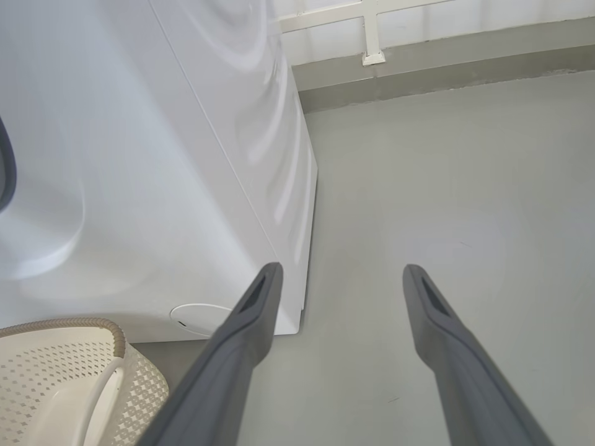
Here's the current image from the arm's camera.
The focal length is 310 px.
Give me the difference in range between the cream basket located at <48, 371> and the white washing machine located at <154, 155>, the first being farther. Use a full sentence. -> Measured from the camera, the cream basket located at <48, 371> sits behind the white washing machine located at <154, 155> by 273 mm.
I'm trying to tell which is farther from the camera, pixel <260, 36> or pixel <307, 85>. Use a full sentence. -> Of pixel <260, 36> and pixel <307, 85>, the more remote from the camera is pixel <307, 85>.
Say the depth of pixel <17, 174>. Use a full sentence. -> Pixel <17, 174> appears at a camera distance of 289 mm.
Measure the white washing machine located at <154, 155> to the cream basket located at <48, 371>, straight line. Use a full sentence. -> The estimated distance from the cream basket located at <48, 371> to the white washing machine located at <154, 155> is 486 mm.
